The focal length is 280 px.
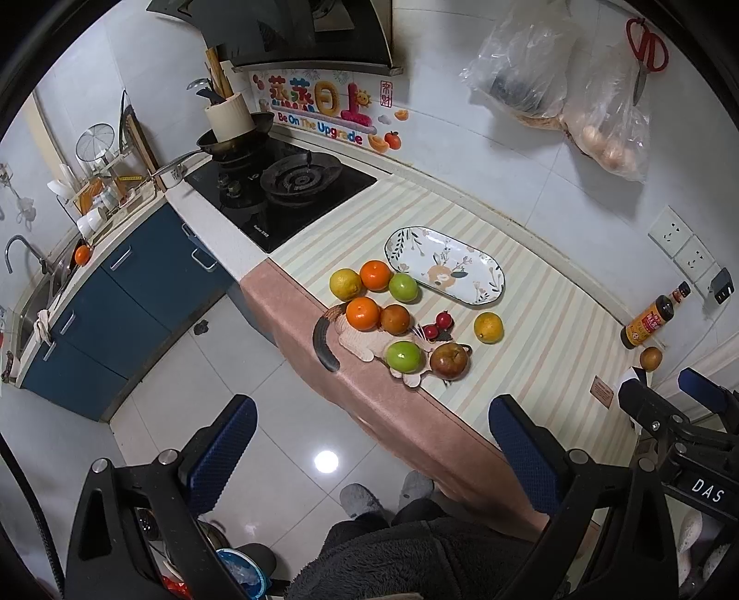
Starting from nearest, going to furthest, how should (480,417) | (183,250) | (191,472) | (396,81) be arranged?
(191,472) → (480,417) → (396,81) → (183,250)

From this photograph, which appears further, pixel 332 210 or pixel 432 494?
pixel 432 494

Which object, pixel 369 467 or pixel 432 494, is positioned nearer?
pixel 432 494

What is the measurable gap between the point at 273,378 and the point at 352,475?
0.578 metres

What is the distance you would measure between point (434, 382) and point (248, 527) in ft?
3.778

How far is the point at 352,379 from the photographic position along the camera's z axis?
497 millimetres

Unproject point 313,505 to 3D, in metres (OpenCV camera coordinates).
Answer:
(-0.248, 0.820, 0.994)

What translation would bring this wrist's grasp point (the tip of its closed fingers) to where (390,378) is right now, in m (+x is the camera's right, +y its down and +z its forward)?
(0.035, 0.081, 0.367)

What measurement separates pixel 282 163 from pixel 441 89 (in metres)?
0.530

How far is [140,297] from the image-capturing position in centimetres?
100.2

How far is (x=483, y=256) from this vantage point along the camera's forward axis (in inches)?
23.89

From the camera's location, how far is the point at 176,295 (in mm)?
1190

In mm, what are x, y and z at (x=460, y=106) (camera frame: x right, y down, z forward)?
(205, -479, 506)

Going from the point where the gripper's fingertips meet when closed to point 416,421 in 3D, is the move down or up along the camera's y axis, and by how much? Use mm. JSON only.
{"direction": "down", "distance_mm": 149}

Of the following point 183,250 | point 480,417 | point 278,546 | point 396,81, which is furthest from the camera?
point 183,250

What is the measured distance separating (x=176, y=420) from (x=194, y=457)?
1.527 meters

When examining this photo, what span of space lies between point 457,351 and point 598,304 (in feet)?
1.543

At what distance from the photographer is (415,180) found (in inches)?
30.34

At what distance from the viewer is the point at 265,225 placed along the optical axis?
69.3cm

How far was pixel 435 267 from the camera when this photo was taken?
611mm

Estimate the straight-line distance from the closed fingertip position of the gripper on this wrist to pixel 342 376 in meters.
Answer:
0.381

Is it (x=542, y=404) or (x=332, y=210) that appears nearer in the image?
(x=542, y=404)

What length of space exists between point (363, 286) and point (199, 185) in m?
0.778

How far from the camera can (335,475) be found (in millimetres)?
1064

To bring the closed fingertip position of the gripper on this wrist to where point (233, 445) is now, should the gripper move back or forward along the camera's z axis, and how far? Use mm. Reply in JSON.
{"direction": "back", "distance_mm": 41}

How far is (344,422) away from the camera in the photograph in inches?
46.56

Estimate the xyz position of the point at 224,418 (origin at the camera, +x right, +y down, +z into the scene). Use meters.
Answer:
(-0.055, 0.039, 0.091)
